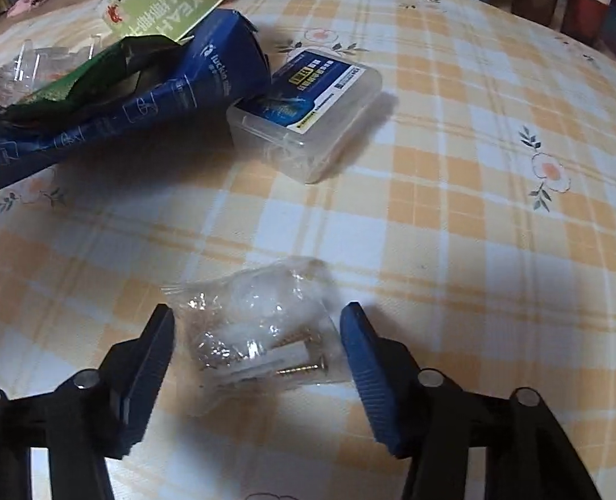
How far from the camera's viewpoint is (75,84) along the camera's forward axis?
3.76 inches

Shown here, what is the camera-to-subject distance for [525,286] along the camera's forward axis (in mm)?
138

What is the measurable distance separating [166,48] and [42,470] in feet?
0.658

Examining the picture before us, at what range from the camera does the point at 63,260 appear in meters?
0.145

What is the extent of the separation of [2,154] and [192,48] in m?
0.100

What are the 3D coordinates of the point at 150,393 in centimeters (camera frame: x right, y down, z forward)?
(-4.1, 4.0, 8.2)

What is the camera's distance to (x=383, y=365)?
0.086 metres

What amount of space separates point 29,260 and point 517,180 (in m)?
0.270

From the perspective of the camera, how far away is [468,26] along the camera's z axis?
265 mm

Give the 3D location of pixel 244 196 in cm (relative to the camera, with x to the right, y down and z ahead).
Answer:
(-3.0, -2.5, 16.3)

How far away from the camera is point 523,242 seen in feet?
0.490

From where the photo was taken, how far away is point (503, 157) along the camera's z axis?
0.578ft

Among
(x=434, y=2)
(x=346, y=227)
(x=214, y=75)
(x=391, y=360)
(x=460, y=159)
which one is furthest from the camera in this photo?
(x=434, y=2)

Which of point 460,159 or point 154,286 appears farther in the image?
point 460,159

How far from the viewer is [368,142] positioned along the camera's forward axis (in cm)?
18.0

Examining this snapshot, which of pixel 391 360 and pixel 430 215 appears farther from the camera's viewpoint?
pixel 430 215

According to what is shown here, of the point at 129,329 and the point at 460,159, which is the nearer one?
the point at 129,329

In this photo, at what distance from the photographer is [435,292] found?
13.9 centimetres

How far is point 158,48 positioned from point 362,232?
0.408ft

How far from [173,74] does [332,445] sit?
0.525ft

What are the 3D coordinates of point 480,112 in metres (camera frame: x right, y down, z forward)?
(0.115, -0.086, 0.196)

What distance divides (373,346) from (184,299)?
81 millimetres

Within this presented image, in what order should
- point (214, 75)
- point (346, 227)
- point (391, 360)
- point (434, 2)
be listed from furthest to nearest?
point (434, 2)
point (346, 227)
point (214, 75)
point (391, 360)
